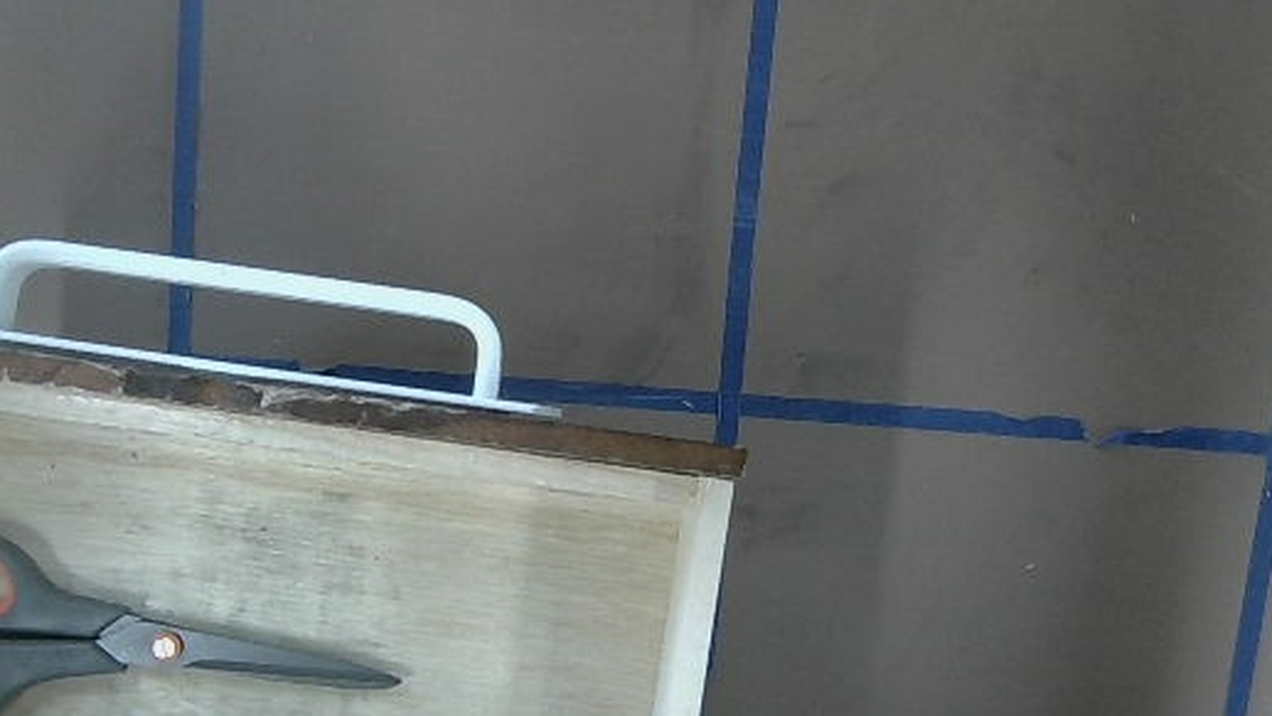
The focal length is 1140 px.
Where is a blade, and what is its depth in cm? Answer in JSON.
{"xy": [141, 643], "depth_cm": 38.3}
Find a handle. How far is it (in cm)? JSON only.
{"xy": [15, 262], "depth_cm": 35.3}
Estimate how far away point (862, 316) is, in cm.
48.9
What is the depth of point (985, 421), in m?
0.492
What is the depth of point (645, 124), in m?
0.482
